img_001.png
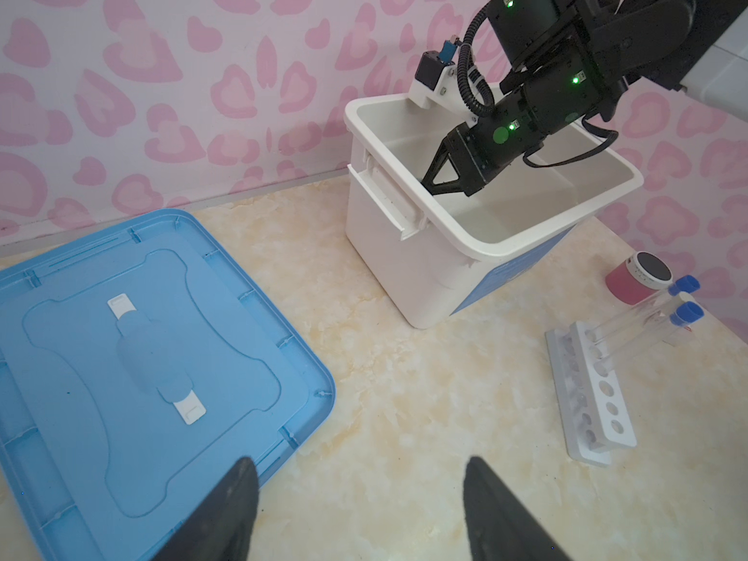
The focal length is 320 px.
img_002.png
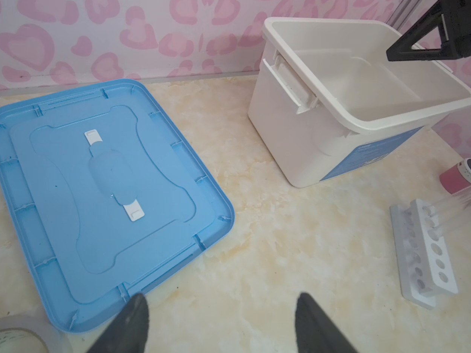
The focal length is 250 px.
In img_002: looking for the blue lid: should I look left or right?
left
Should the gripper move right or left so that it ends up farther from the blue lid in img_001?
right
